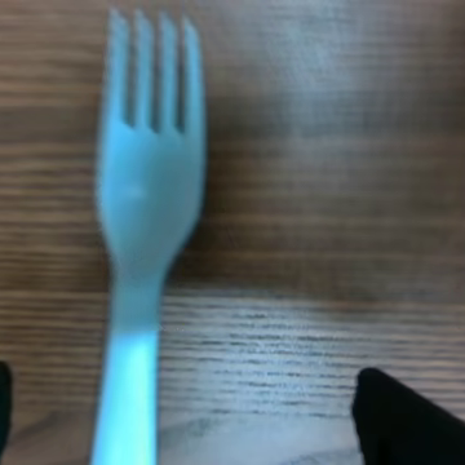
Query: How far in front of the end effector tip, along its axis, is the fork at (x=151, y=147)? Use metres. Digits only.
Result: 0.030
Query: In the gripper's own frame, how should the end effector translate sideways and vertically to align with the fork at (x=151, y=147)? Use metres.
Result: left: 0.008; up: 0.046
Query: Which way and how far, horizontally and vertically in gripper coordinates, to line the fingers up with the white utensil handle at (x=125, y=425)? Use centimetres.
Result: left: 1.7; down: 3.0
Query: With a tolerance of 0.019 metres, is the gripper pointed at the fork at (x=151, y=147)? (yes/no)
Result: no
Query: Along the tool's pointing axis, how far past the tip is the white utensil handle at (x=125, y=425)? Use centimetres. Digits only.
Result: 1.3
